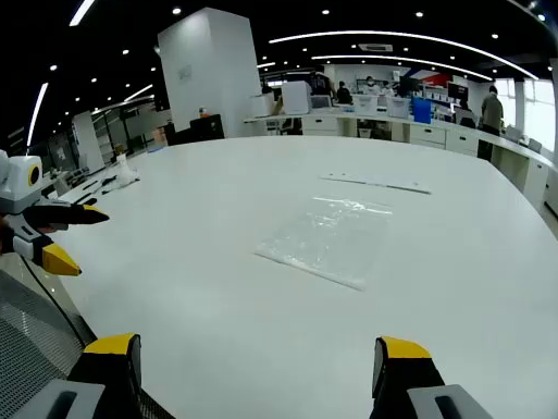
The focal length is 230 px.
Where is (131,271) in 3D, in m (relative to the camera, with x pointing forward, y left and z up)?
(0.321, 0.250, -0.103)

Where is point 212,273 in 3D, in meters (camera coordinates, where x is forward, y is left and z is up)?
(0.312, 0.095, -0.093)

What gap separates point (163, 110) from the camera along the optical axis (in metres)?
2.974

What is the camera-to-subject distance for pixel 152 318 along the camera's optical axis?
236mm

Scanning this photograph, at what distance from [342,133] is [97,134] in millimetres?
5789

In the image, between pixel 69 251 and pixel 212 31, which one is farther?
pixel 212 31

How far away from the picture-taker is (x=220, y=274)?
1.015 feet

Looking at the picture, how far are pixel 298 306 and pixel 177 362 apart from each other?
0.498 ft

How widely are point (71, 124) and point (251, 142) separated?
5950 millimetres

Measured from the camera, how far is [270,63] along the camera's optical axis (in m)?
5.341

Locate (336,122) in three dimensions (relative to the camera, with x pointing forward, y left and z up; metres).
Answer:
(2.225, -0.612, 0.907)

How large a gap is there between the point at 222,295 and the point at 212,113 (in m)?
2.722

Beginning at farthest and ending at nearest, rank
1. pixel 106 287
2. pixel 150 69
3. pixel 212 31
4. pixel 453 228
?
pixel 150 69
pixel 212 31
pixel 453 228
pixel 106 287

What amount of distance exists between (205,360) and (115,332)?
0.137 metres

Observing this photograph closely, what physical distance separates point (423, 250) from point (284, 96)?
2.345 metres

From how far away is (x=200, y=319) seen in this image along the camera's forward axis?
0.782ft

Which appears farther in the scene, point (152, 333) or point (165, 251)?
point (165, 251)

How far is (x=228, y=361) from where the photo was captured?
7.43 inches

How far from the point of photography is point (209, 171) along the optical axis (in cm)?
78.5

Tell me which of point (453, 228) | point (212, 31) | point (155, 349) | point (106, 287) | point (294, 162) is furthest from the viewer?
point (212, 31)

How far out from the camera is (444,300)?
21.9 centimetres

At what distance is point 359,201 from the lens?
1.537 ft

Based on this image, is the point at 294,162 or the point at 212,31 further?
the point at 212,31
